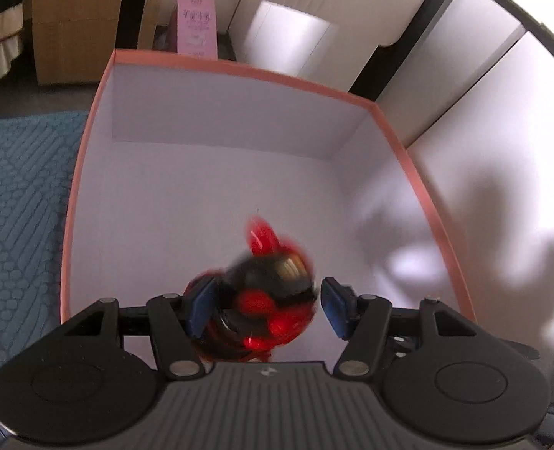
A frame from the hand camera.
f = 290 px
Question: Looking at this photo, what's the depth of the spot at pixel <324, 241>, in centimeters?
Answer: Its depth is about 30.2cm.

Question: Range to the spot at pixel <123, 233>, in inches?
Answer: Approximately 8.7in.

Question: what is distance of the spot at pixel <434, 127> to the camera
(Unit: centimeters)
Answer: The depth is 26.9cm.

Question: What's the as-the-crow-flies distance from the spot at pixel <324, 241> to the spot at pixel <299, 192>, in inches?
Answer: Around 2.4in, point to point.

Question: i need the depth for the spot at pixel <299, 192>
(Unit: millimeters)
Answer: I'd estimate 318mm.

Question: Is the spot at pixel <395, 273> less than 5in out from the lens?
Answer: No

